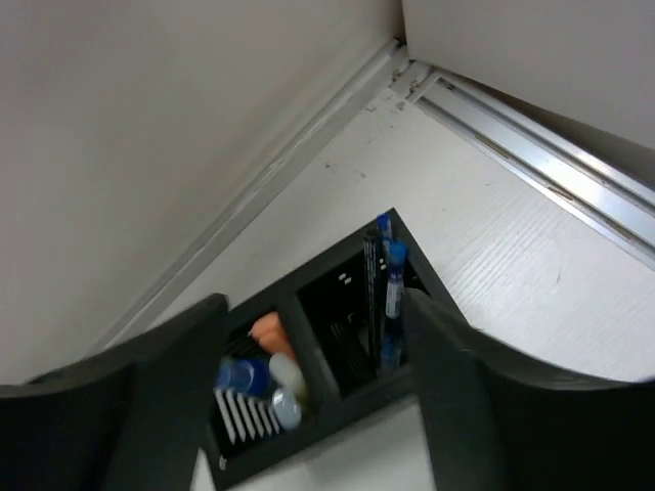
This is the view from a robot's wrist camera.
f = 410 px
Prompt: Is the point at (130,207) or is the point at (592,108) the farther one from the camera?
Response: The point at (130,207).

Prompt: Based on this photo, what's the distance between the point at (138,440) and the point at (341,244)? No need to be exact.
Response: 20 cm.

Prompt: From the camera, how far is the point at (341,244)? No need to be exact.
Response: 27 cm.

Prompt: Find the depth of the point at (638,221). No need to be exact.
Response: 33 cm.

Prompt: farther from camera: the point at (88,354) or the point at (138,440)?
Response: The point at (88,354).

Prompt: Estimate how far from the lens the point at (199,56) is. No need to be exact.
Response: 34 cm.

